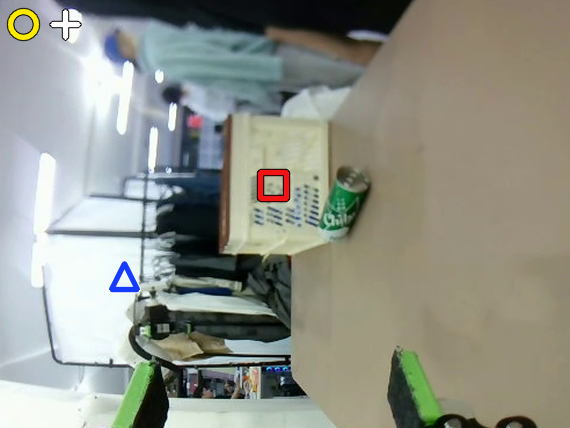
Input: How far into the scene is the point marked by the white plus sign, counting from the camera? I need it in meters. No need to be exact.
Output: 3.2
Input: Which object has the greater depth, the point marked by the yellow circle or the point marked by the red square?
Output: point marked by the yellow circle
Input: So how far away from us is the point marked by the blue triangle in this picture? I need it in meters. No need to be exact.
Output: 2.3
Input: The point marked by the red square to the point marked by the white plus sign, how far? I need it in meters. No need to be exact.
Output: 3.5
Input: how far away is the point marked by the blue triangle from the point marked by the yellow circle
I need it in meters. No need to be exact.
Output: 2.1
